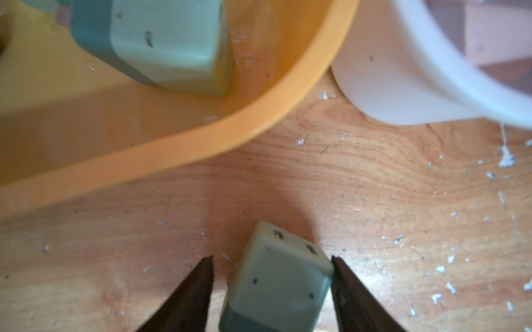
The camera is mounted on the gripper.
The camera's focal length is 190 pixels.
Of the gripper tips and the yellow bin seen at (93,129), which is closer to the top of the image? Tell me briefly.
The yellow bin seen at (93,129) is closer to the top edge than the gripper tips.
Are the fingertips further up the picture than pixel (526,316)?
Yes.
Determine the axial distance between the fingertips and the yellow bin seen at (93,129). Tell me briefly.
Roughly 3 centimeters ahead of the tips.
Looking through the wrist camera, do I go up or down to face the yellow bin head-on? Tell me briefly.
Direction: up.
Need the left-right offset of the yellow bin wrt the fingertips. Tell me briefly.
About 9 centimeters left.
